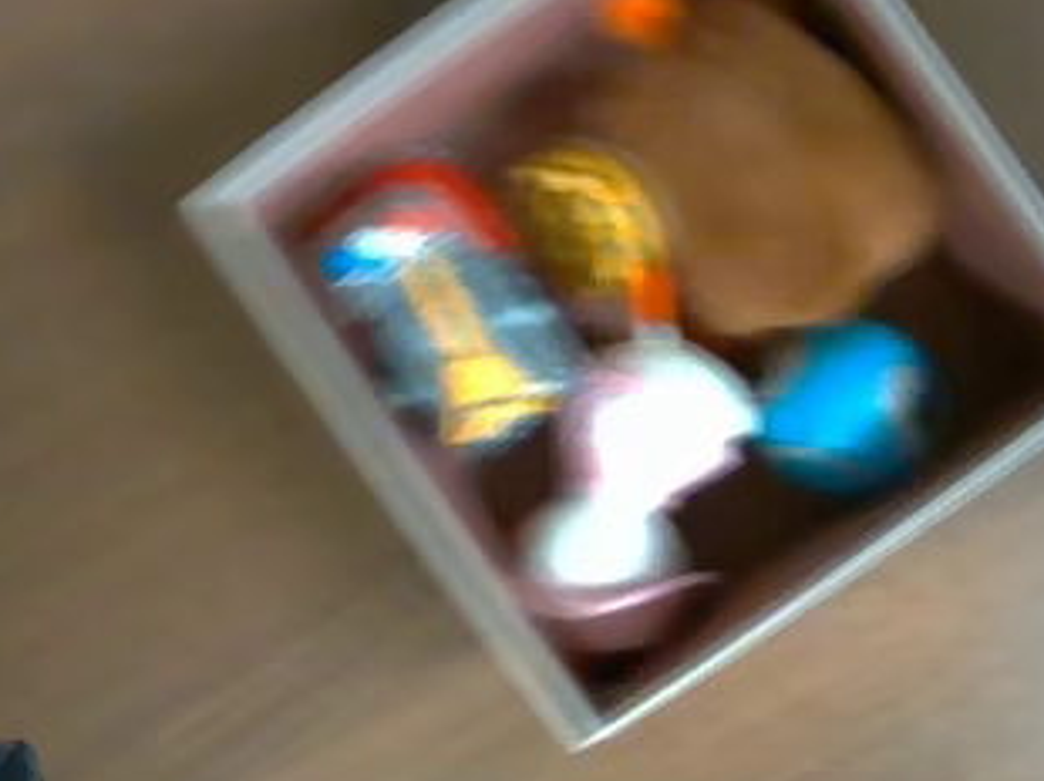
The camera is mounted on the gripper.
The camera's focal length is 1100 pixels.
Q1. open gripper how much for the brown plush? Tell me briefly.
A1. The brown plush is approximately 10.1 cm in width.

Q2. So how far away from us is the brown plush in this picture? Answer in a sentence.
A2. The picture puts the brown plush at a depth of 30.7 cm.

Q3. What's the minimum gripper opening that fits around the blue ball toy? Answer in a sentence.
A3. The real width of the blue ball toy is roughly 5.3 cm.

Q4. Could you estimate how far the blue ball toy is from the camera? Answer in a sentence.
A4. The distance from the camera to the blue ball toy comes out to 33.9 cm.

